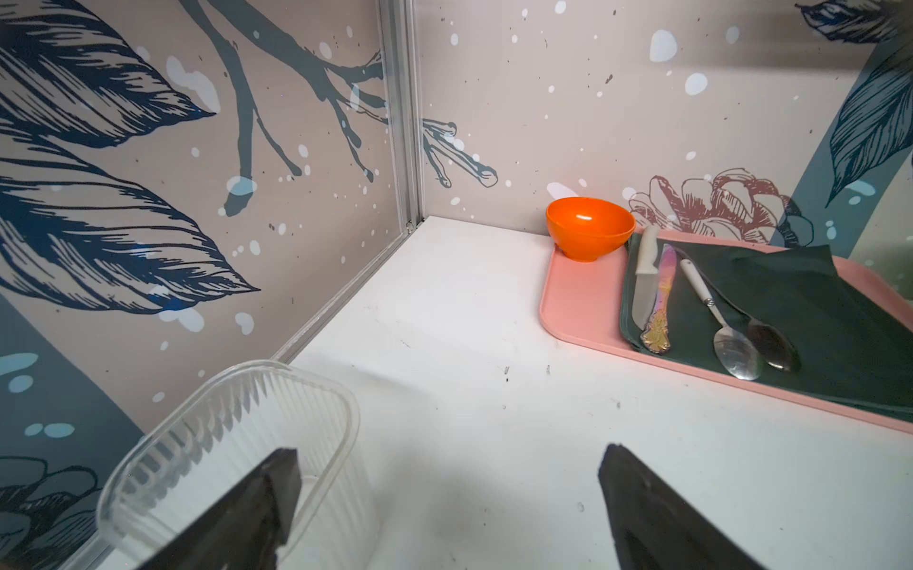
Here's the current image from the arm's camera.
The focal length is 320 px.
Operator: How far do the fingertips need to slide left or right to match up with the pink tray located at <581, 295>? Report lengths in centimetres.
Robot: 15.8 centimetres right.
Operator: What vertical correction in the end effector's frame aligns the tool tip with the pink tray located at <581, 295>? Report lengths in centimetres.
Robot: 10.3 centimetres down.
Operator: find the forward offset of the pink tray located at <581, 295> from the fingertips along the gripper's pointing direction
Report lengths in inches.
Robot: 10.8 inches.
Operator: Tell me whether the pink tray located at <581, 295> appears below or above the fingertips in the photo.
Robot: Above.
